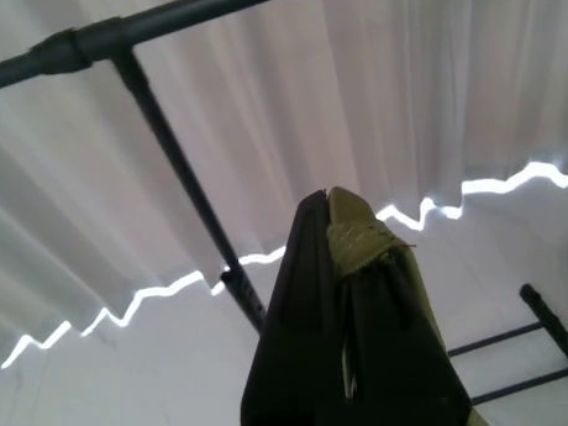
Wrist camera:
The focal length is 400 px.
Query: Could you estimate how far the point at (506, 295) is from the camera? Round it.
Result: 1.24 m
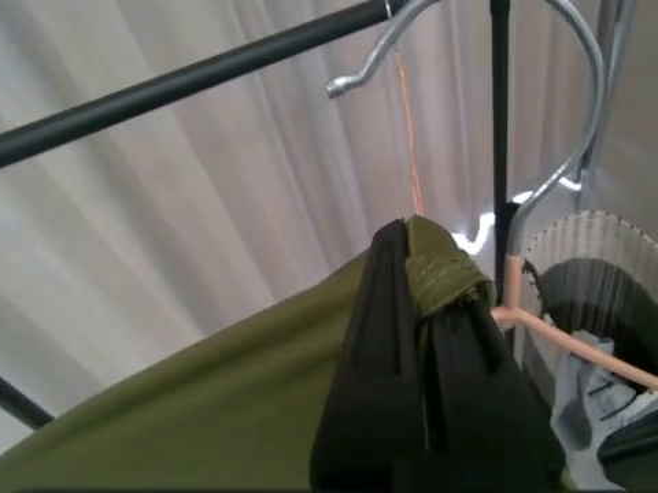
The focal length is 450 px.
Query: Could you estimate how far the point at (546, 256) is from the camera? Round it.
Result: 1.06 m
